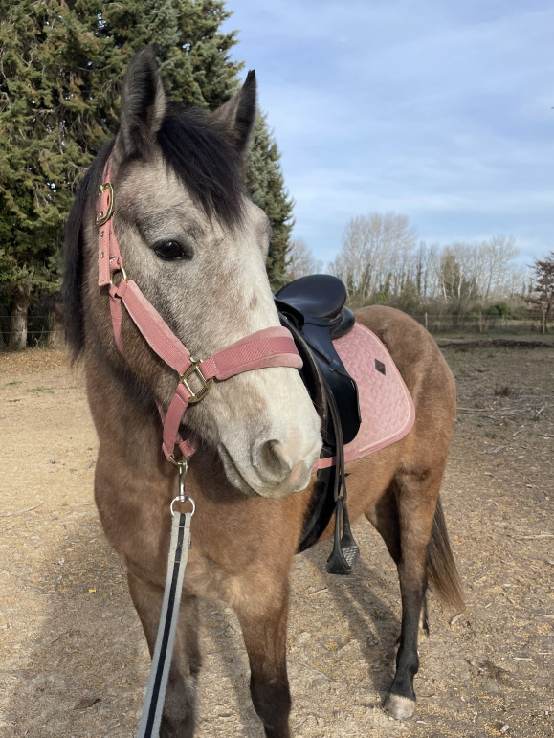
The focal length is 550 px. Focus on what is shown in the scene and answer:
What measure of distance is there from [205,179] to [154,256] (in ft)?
0.79

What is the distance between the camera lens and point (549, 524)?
4.52 m

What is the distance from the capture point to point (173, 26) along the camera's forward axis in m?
16.3

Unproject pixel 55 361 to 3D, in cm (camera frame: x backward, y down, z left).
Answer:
(-1592, -22, 640)

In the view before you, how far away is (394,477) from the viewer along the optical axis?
2931mm

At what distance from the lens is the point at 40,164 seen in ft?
49.7

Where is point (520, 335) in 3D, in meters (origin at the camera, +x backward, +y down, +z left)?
(-27.40, -1.67, -12.14)

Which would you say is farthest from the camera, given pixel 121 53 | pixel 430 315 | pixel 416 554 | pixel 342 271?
pixel 342 271

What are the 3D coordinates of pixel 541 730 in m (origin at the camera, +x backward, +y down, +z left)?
(-2.33, 1.54, -1.12)

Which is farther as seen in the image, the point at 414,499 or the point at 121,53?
the point at 121,53

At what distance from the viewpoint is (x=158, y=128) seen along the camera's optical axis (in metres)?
1.53

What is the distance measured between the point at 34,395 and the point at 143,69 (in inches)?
407

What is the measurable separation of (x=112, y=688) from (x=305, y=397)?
2153 mm

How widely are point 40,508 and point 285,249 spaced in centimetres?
2158

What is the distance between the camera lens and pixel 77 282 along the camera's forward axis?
174cm

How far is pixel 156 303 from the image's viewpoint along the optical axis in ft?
4.68

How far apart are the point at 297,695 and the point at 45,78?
17119 millimetres

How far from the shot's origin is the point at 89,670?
9.06ft

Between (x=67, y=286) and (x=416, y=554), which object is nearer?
(x=67, y=286)

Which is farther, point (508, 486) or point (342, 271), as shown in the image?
point (342, 271)

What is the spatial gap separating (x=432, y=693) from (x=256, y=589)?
1508 mm

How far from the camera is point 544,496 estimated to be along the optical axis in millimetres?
5142

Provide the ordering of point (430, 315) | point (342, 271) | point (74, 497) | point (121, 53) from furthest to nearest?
point (342, 271) → point (430, 315) → point (121, 53) → point (74, 497)
